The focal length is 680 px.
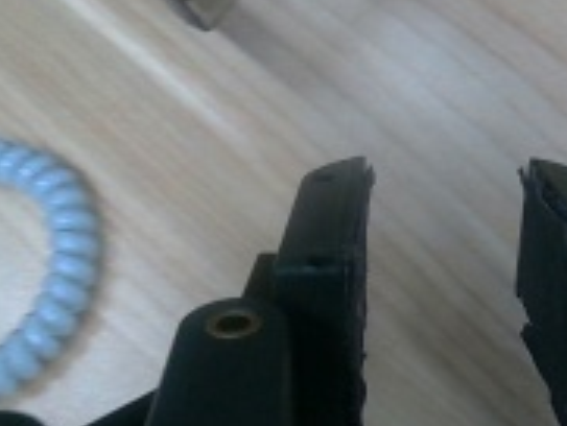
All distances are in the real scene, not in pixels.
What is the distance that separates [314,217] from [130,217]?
0.228ft

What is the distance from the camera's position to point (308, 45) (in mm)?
148

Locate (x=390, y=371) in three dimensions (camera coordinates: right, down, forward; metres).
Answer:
(0.021, 0.030, 0.130)

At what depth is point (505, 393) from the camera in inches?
4.98

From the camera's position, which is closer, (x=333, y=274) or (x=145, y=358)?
(x=333, y=274)

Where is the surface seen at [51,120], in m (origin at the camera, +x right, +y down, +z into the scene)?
(-0.048, -0.020, 0.151)

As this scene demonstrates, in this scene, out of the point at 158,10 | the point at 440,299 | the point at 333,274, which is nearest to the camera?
the point at 333,274

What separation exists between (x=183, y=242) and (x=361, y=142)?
0.137ft

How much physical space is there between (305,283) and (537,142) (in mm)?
85

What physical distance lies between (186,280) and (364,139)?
46 mm

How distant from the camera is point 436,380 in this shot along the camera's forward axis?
0.129m

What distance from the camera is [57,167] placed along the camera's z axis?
14.4 centimetres

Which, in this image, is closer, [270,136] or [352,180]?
[352,180]

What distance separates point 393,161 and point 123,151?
5.6 cm

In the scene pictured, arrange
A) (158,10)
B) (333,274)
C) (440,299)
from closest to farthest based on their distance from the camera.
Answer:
(333,274)
(440,299)
(158,10)

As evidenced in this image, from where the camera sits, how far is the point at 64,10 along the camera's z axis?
6.18 inches

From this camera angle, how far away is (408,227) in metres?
0.136

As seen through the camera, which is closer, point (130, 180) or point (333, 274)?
point (333, 274)

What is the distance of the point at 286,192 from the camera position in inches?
5.55

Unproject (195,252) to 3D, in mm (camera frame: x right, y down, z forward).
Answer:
(-17, 8, 140)

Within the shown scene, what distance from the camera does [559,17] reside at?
0.469 feet

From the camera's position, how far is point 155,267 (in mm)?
141
